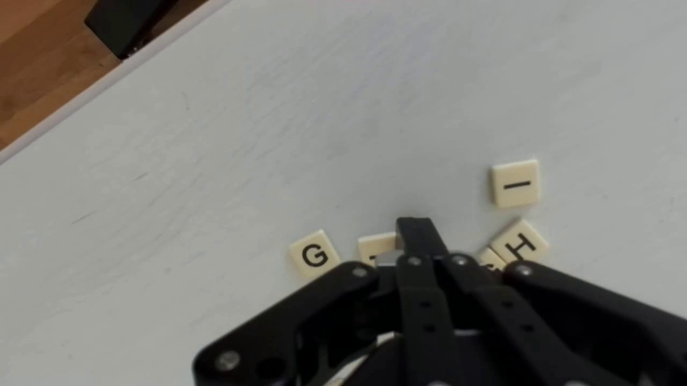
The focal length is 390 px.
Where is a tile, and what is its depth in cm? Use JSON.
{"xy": [516, 189], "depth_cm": 16.8}
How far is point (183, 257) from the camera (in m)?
0.19
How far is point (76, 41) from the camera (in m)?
0.79
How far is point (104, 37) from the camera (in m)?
0.67
